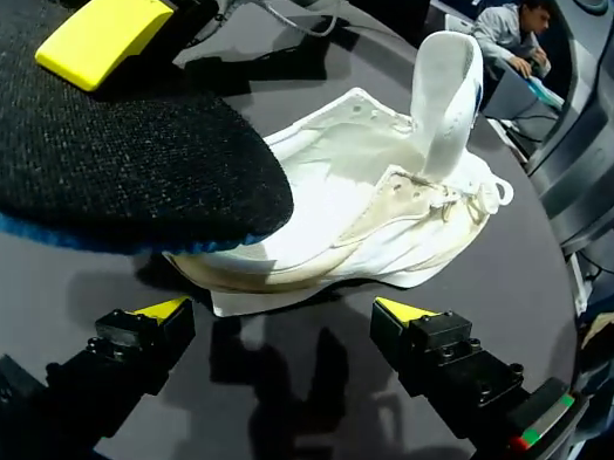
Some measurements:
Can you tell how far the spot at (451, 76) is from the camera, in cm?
9.4
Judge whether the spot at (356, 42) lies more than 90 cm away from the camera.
No.
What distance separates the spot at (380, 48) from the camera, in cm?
38.9
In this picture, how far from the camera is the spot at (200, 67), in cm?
31.7
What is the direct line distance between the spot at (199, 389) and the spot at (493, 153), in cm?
45.7
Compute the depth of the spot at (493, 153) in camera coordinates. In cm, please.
28.6
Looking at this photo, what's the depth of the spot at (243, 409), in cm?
14.8
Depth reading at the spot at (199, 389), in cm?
15.0
